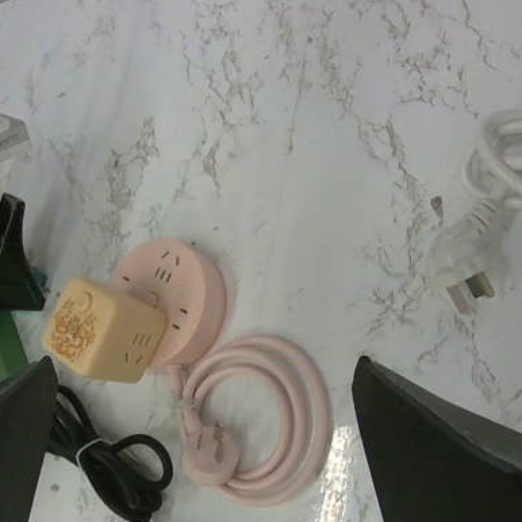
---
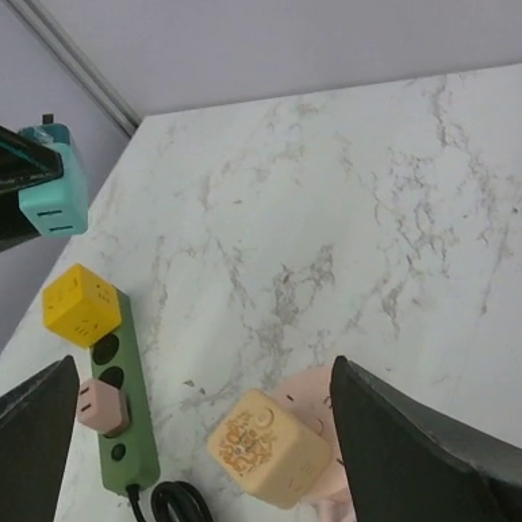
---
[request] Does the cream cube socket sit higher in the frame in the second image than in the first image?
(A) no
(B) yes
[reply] (A)
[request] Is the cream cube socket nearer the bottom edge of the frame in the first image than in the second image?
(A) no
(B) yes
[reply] (A)
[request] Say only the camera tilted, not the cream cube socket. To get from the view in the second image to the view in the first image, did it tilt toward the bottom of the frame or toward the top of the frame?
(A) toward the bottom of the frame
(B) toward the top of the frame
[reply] (A)
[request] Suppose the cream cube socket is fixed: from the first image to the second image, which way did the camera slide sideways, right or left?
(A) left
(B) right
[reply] (A)
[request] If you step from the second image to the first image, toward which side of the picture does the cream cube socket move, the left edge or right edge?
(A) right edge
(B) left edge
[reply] (B)
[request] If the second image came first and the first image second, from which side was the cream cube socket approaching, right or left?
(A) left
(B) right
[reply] (B)
